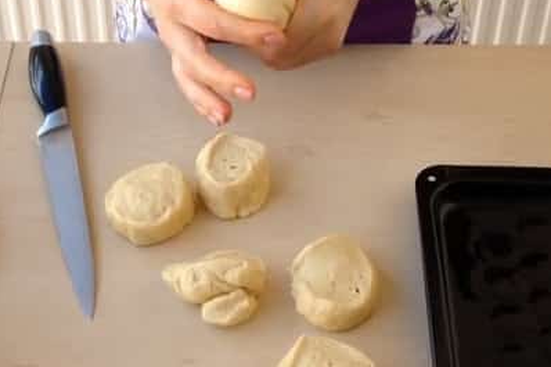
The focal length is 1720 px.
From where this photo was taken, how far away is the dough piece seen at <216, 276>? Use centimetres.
Around 136.1 centimetres.
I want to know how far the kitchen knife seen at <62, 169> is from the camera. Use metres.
Close to 1.480 metres.
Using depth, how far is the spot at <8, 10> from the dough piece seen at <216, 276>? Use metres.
approx 1.226 metres
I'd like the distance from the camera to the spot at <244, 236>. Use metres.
Looks like 1.440 metres.
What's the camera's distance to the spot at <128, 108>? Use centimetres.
About 154.4 centimetres from the camera.
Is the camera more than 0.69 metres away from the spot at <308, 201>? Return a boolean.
True
